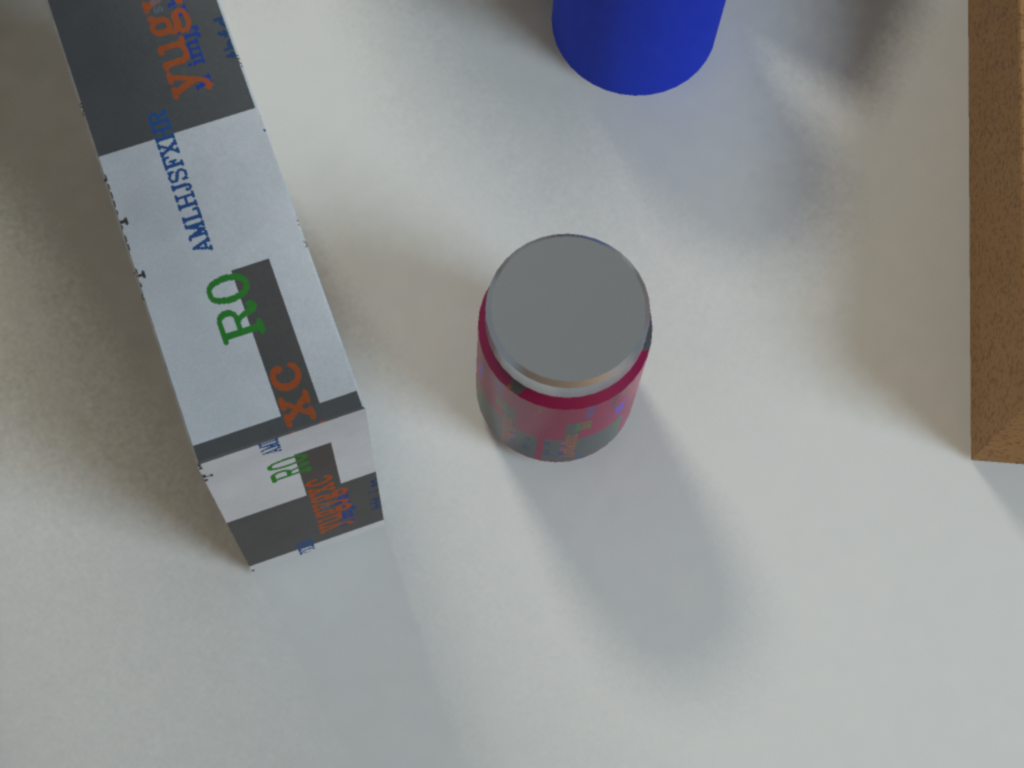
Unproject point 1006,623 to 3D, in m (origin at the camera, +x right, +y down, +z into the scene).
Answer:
(0.201, 0.097, 0.721)

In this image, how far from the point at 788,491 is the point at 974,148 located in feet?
0.580

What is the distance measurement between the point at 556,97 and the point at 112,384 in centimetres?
23.1

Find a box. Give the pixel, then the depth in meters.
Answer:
(223, 273), 0.585 meters

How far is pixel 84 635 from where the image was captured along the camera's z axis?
0.709 meters

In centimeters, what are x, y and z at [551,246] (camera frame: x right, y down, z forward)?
(1.5, -5.1, 66.1)

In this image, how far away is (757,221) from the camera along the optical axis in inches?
30.45

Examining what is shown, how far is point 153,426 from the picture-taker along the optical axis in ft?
2.416

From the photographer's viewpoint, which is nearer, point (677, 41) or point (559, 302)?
point (559, 302)

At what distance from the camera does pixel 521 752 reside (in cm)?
69.9

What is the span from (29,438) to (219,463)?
0.632 ft

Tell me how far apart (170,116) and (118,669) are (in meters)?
0.232

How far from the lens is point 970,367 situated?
75.4 centimetres

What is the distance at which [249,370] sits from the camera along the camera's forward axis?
0.575 m

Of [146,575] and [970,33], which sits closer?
[146,575]

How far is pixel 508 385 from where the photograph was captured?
66.3cm

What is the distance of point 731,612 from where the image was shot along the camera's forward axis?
0.719 m

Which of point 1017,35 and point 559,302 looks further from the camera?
point 1017,35
